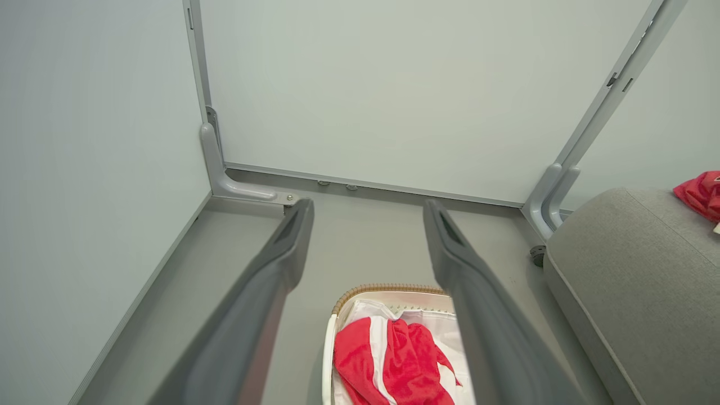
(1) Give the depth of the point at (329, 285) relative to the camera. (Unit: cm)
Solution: 62.3 centimeters.
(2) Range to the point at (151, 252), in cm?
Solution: 46.9 centimeters.
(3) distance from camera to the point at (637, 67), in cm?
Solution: 64.3 centimeters.
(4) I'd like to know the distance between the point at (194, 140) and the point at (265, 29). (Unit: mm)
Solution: 282 millimeters.
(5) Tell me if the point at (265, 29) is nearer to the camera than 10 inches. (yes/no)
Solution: No.
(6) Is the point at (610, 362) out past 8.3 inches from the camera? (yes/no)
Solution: Yes.
